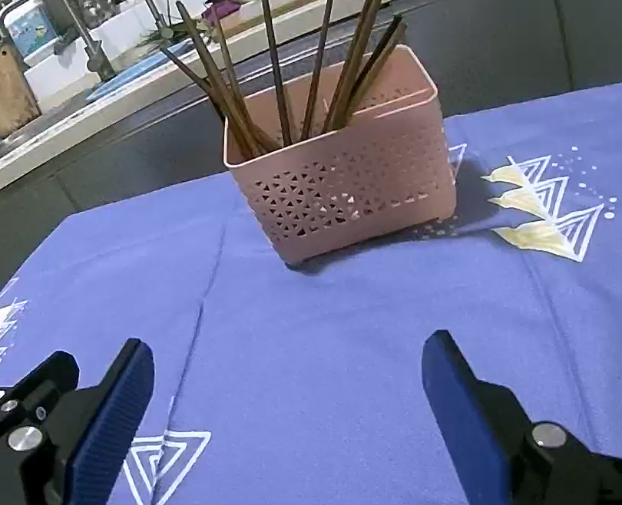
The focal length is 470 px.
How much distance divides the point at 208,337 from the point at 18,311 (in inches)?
12.93

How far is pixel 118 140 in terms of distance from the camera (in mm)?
867

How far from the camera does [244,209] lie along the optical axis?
0.497 metres

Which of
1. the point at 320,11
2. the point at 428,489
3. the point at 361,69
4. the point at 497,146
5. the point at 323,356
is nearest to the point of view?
the point at 428,489

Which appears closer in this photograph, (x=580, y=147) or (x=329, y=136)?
(x=329, y=136)

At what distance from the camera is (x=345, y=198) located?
0.355 m

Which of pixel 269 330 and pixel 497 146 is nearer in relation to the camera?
pixel 269 330

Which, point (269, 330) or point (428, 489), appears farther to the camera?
point (269, 330)

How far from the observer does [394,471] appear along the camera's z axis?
9.27 inches

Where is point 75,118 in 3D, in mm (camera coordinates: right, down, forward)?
(-483, -272, 856)

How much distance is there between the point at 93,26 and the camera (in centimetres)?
118.0

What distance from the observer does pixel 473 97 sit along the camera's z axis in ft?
2.998

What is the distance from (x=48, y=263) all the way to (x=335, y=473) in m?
0.528

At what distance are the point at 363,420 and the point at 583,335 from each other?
0.462 feet

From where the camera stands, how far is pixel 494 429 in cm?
8.2

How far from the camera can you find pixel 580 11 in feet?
2.452

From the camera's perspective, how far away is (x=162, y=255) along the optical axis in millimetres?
485

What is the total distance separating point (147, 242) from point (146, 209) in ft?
0.331

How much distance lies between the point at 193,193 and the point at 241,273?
8.52 inches

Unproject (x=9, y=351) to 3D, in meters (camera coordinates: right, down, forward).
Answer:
(-0.345, 0.120, 0.456)

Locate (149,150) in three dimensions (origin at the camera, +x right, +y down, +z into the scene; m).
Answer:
(-0.322, -0.202, 0.888)

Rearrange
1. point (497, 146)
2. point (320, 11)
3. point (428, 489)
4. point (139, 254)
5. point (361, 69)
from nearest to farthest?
1. point (428, 489)
2. point (361, 69)
3. point (497, 146)
4. point (139, 254)
5. point (320, 11)

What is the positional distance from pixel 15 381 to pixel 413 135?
0.449 m
